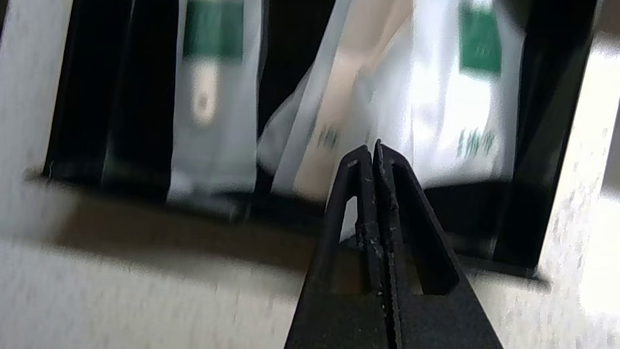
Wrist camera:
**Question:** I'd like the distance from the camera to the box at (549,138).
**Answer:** 17.8 cm.

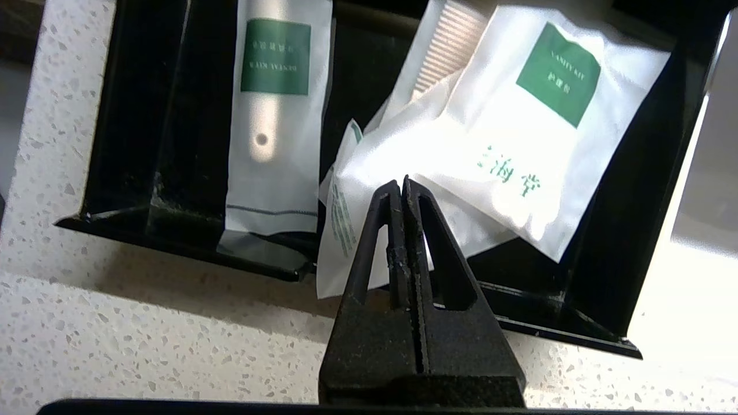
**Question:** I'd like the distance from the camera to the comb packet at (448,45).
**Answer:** 14.9 cm.

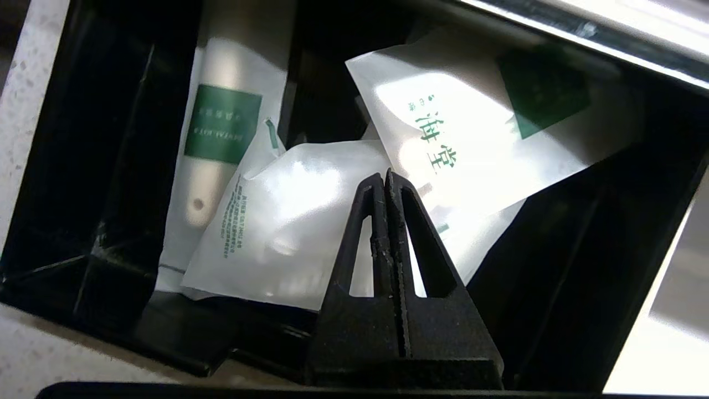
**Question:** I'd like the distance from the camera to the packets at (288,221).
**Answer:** 13.4 cm.

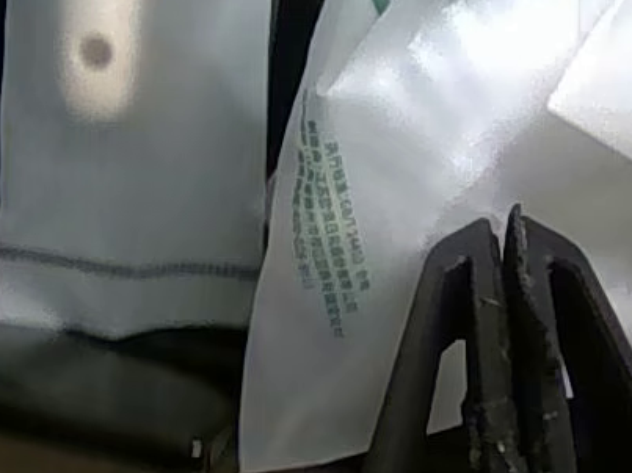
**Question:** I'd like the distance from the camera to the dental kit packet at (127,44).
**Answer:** 14.7 cm.

